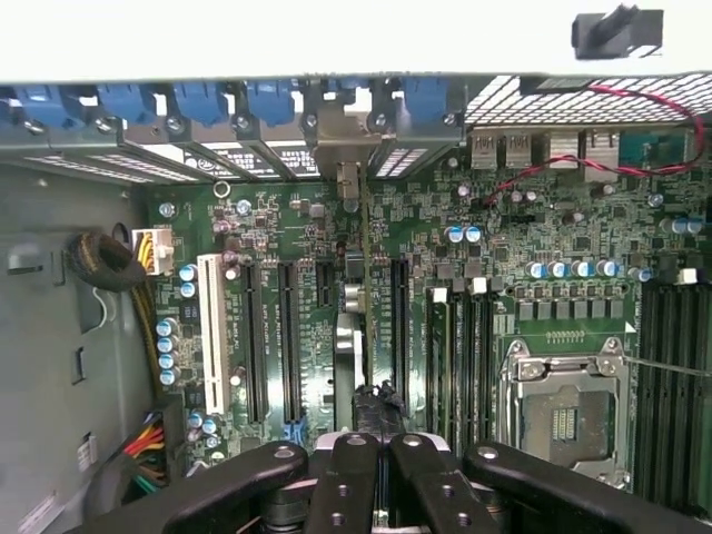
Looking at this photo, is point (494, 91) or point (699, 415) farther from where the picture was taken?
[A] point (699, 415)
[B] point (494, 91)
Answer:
A
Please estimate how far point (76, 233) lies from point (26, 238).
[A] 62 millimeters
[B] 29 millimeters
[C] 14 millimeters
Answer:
B
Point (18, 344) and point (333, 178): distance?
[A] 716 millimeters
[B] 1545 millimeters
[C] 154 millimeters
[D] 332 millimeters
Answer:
C
